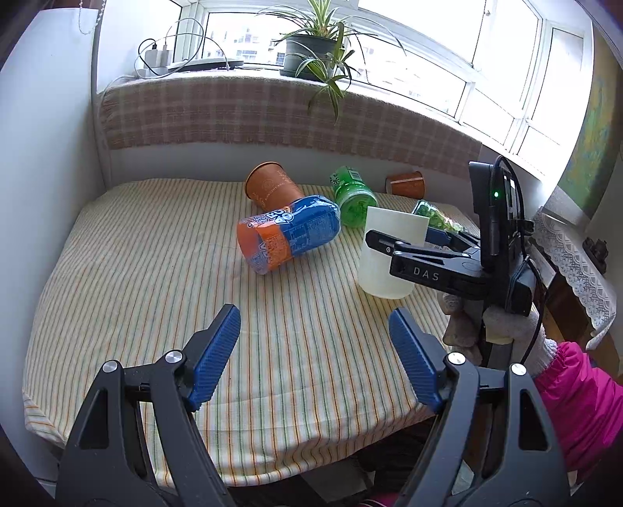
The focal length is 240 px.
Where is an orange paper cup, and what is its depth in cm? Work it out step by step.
Location: (273, 187)
Edges: (254, 203), (288, 175)
Apparent size = √((288 − 254)² + (203 − 175)²) = 44 px
Real size ≈ 6.4 cm
Depth = focal length × real size / apparent size = 240 × 6.4 / 44 = 34.9 cm
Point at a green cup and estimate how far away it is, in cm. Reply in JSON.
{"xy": [352, 199], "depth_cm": 34.8}
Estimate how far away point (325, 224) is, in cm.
28.8
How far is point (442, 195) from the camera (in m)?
0.602
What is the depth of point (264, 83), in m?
0.345
